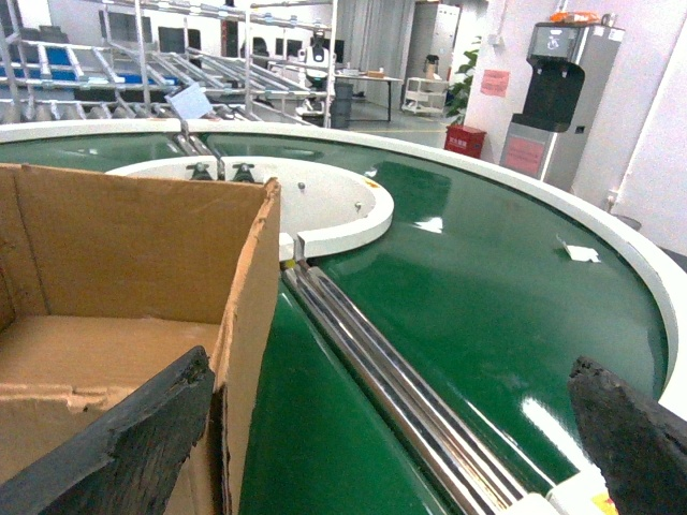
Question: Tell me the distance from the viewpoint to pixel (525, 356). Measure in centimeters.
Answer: Around 59.0 centimeters.

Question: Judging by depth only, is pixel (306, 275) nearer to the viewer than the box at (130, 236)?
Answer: No.

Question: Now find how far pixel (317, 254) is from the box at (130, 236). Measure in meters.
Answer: It's about 0.340 meters.

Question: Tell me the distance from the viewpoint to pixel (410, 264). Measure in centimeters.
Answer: Somewhere near 80.1 centimeters.

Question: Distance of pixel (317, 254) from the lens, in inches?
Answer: The depth is 30.0 inches.

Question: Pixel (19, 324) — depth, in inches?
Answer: Maybe 19.7 inches.

